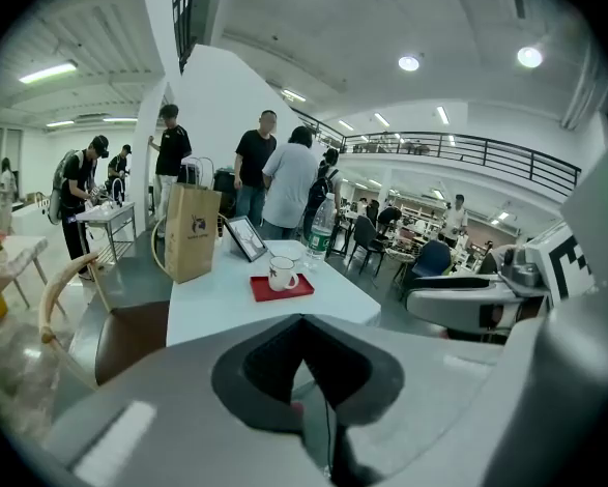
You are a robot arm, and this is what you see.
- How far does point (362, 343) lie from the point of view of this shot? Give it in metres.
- 0.07m
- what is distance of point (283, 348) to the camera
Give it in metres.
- 0.08m
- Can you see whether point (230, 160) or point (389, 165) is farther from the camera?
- Point (389, 165)
